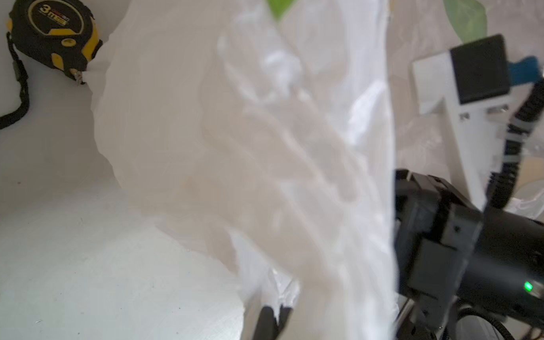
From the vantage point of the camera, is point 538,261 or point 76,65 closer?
point 538,261

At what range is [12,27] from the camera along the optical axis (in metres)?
0.228

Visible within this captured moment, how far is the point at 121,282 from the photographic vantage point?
244 millimetres

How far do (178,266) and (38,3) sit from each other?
9.97 inches

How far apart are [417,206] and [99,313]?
0.858 feet

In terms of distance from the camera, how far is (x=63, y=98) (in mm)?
258

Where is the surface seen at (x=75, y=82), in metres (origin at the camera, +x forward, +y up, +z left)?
(0.266, 0.080, 0.192)

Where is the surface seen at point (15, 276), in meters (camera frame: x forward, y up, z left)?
(0.210, -0.077, 0.198)

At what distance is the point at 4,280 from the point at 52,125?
123 millimetres

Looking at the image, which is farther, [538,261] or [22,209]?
[22,209]

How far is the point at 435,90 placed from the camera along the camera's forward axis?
0.141 meters

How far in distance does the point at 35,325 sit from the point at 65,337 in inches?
0.90

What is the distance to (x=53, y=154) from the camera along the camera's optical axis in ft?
0.796

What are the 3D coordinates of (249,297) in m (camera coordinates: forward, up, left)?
(0.094, -0.042, 0.008)

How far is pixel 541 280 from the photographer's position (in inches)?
5.15

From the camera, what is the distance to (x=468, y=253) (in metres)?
0.123

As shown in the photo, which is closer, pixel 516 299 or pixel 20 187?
pixel 516 299

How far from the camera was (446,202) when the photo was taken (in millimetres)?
137

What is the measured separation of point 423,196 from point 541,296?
0.077m

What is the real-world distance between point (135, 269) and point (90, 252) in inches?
1.56

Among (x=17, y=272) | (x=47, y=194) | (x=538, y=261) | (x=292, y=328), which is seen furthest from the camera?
(x=47, y=194)

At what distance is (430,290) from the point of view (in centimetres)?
13.0

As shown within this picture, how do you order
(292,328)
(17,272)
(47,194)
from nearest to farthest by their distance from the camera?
(292,328) < (17,272) < (47,194)
